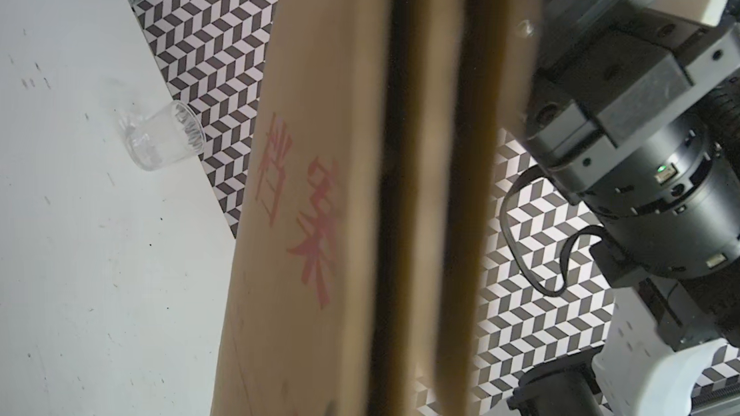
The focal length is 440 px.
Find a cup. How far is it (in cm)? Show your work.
Location: (165, 137)
Edges: (152, 114), (176, 161)
Apparent size = sqrt((176 - 152)^2 + (161 - 114)^2) = 53 px
True size ≈ 6.6 cm
Distance from the camera = focal length * true size / apparent size = 440 * 6.6 / 53 = 54.8 cm
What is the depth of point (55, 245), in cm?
43.0
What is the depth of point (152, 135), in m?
0.57
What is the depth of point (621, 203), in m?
0.18
